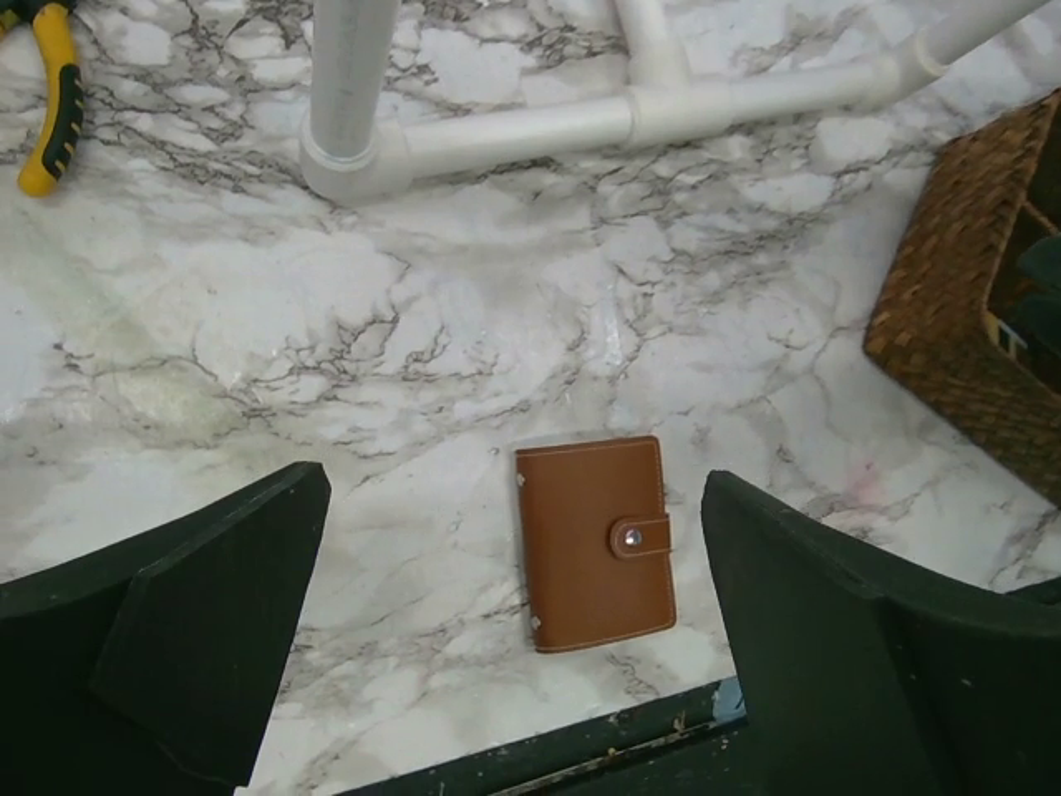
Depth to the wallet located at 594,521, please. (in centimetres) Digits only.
33.6
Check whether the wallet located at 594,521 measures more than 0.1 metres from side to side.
No
